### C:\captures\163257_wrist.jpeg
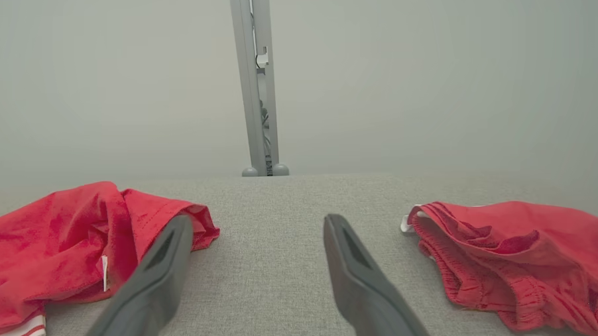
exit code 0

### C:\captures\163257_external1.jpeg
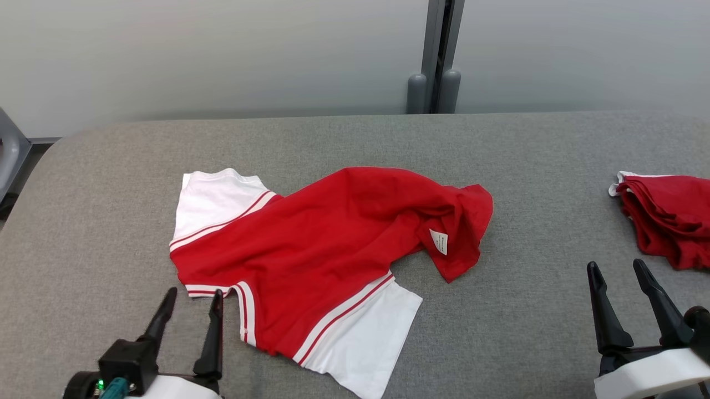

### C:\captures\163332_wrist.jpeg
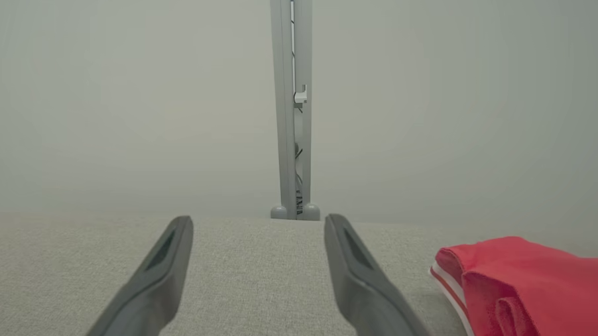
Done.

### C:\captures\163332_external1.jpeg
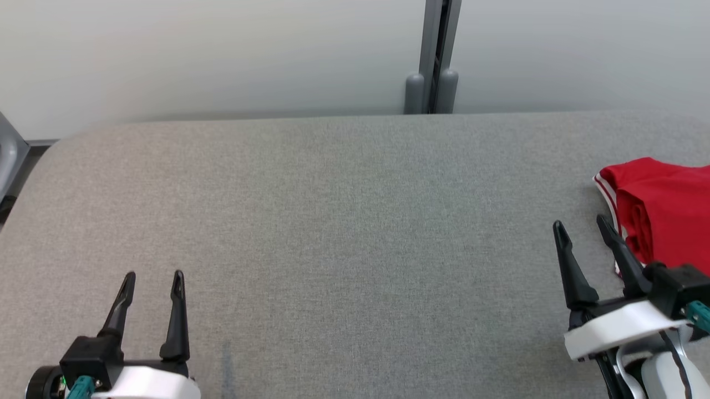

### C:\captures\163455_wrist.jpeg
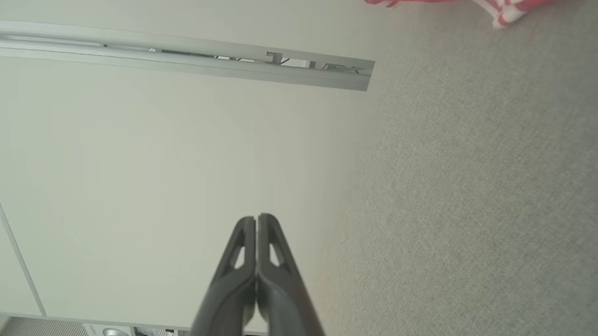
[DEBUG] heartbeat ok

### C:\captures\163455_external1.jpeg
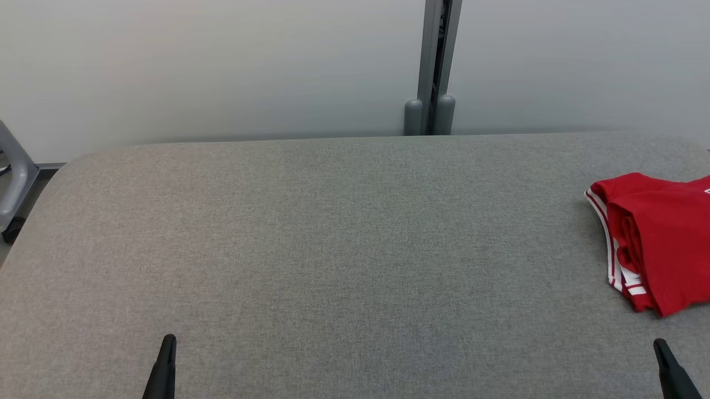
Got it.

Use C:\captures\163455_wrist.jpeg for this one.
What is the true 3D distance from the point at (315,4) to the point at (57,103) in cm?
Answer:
50.7
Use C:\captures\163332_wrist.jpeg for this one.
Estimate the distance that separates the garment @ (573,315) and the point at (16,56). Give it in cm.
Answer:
97.7
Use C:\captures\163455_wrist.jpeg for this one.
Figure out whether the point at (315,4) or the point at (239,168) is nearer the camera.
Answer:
point at (315,4)
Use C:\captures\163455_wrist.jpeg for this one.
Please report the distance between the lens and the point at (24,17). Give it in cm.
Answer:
50.4
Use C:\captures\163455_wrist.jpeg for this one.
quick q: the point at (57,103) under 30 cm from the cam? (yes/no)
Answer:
no
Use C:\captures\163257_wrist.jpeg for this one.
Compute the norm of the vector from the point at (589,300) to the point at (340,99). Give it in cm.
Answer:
55.5
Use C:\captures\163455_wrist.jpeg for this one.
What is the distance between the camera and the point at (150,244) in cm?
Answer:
74.0
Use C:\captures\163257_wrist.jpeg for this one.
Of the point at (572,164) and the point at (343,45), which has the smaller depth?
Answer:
point at (343,45)
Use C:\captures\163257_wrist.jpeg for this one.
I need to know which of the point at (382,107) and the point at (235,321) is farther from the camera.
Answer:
point at (382,107)
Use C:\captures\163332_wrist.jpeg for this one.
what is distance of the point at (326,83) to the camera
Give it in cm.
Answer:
66.2
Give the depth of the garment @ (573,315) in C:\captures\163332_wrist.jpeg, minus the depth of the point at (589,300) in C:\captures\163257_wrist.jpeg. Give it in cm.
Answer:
-4.9
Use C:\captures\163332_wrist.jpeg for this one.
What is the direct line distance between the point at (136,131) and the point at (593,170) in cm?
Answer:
92.5
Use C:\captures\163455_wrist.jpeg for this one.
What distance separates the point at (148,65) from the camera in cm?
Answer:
56.8
